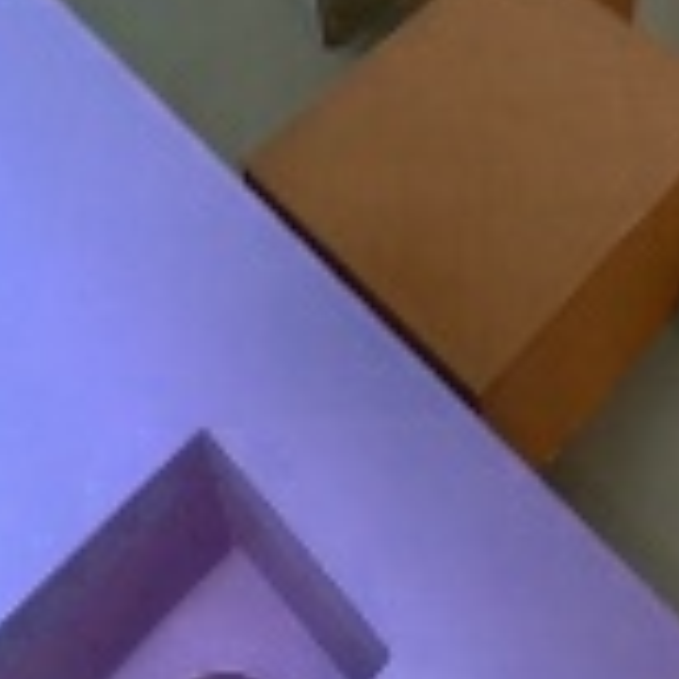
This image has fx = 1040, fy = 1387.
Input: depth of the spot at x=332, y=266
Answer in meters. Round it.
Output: 0.18
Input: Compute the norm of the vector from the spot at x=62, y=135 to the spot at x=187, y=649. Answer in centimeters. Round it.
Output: 6
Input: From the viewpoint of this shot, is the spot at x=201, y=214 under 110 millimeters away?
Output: No
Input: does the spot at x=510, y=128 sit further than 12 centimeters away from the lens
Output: Yes
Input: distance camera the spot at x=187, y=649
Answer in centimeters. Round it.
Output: 14
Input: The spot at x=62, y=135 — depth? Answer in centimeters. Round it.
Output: 16
